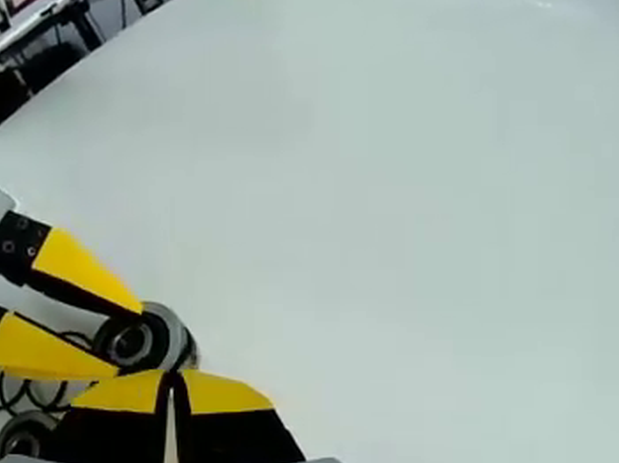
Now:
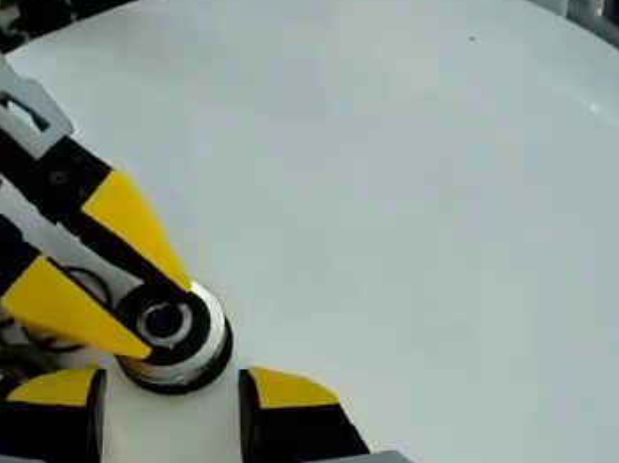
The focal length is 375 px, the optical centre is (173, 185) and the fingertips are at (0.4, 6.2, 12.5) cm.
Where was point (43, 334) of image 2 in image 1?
[47, 396]
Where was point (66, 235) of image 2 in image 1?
[35, 295]
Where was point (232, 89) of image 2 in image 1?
[171, 122]
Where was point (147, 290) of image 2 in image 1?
[114, 323]
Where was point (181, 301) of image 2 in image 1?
[140, 322]
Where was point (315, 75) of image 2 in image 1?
[245, 82]
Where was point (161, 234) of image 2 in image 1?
[104, 270]
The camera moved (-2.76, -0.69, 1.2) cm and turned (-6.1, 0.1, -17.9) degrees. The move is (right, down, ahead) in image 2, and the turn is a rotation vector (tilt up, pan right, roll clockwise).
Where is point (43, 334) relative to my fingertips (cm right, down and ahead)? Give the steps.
Same point in image 1: (47, 396)
Lens distortion: too large to triangulate
Depth by eye ≈ 14.9 cm
Right of the camera ≈ -5.7 cm
Down from the camera ≈ 6.6 cm
Offset = (right, down, depth) - fingertips = (-5.7, 6.6, 14.9) - (0.4, 6.2, 12.5) = (-6.1, 0.4, 2.4) cm
Would the fingertips close on that exact spot? no
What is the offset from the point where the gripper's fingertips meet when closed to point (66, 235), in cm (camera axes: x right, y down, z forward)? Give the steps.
Same point in image 1: (35, 295)
Lens distortion: too large to triangulate
Depth by eye ≈ 19.4 cm
Right of the camera ≈ -5.7 cm
Down from the camera ≈ 2.7 cm
Offset = (right, down, depth) - fingertips = (-5.7, 2.7, 19.4) - (0.4, 6.2, 12.5) = (-6.1, -3.5, 6.9) cm
Would the fingertips close on that exact spot? no
